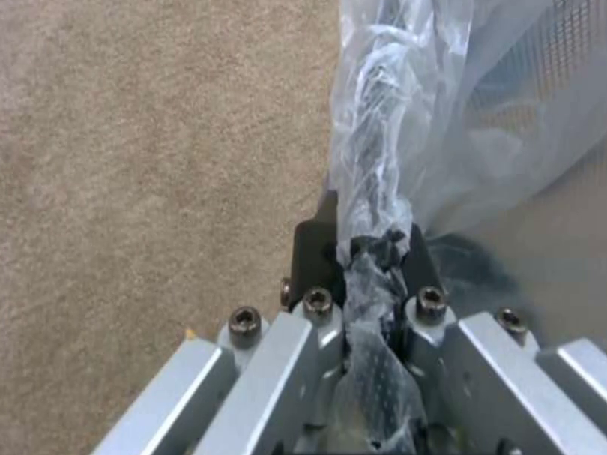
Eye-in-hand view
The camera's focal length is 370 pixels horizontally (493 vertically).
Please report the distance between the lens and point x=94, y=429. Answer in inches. Around 11.3 inches.
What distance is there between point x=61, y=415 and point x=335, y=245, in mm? It's about 282 millimeters.
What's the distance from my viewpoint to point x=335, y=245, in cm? It's 11.6 centimeters away.
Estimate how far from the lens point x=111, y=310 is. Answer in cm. Close to 31.6 centimeters.
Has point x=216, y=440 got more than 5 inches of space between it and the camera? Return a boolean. False
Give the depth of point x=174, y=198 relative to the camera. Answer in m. That's 0.355 meters.
